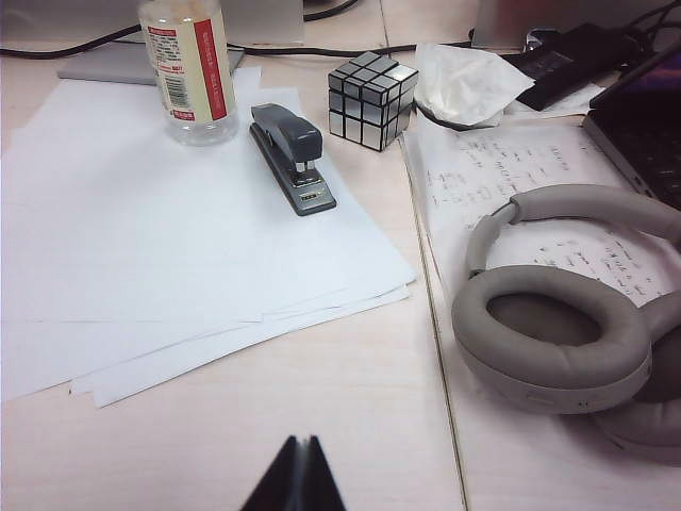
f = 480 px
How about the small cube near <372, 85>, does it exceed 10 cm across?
no

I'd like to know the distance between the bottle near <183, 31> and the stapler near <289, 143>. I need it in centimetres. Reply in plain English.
The bottle near <183, 31> and the stapler near <289, 143> sit about 11.8 cm from each other.

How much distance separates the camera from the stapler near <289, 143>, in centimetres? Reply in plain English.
In camera coordinates, the stapler near <289, 143> has a depth of 35.8 cm.

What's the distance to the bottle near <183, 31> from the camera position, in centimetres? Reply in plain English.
Seen from the camera, the bottle near <183, 31> lies at a depth of 36.7 cm.

